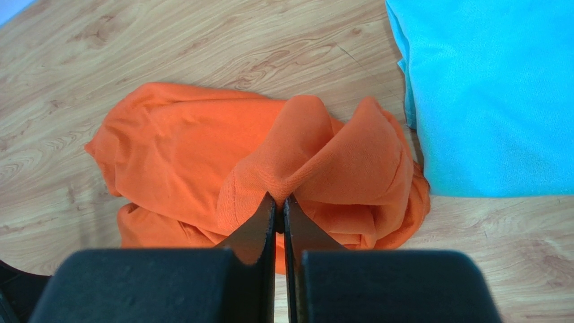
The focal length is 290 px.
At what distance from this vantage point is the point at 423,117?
9.22 inches

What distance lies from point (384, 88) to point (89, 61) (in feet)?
1.646

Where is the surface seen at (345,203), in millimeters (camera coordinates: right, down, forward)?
(36, 25, 166)

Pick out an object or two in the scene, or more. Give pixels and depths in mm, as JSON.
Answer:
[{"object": "orange t-shirt", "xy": [181, 155], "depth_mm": 380}, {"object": "table", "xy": [168, 41], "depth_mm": 428}, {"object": "teal t-shirt", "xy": [485, 94], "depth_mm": 217}]

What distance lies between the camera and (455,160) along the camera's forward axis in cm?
22.9

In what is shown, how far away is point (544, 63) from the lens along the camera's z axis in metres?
0.205

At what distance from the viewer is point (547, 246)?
0.766 ft

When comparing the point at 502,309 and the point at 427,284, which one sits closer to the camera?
the point at 427,284

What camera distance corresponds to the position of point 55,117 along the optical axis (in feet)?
1.746

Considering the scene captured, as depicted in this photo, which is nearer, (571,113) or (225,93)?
(571,113)

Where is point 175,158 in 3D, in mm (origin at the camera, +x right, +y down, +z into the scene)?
(-143, -3, 382)

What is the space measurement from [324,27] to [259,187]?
0.255m

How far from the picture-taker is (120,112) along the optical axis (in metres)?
0.426

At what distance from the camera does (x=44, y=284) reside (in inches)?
12.68

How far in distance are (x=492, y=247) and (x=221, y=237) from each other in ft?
0.920

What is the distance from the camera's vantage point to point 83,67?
510 mm

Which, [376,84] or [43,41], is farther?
[43,41]

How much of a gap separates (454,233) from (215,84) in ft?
1.060
